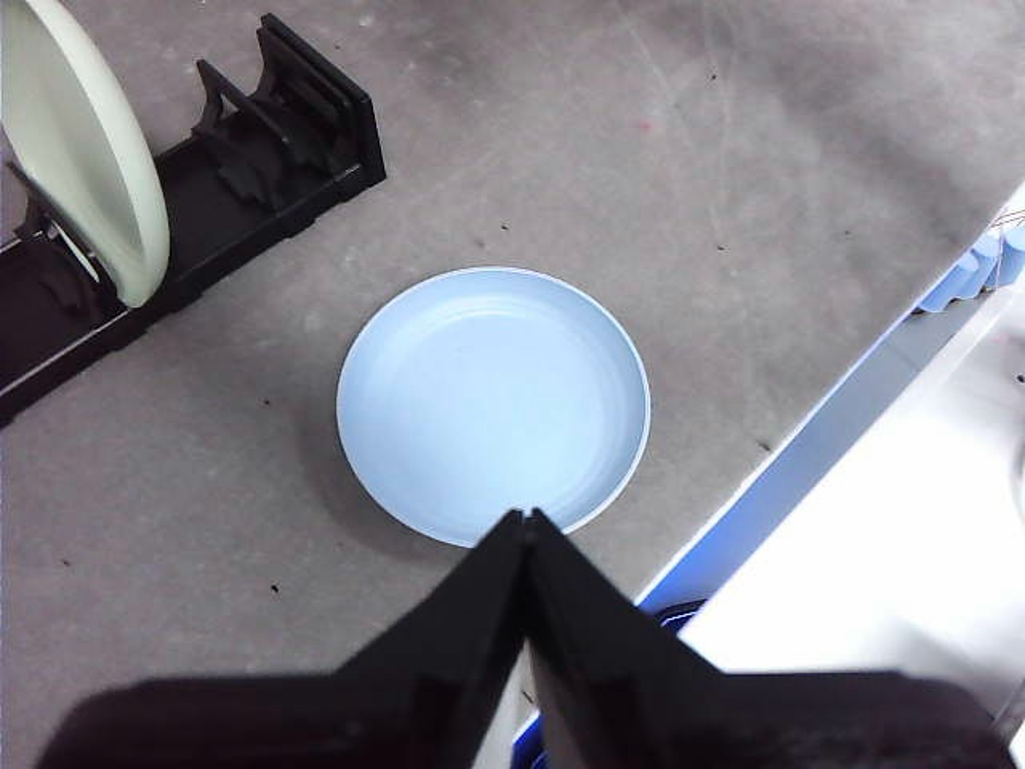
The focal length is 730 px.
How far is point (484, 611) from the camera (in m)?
0.092
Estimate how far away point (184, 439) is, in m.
0.469
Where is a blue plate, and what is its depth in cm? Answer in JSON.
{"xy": [492, 385], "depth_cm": 48.4}
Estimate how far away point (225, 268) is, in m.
0.520
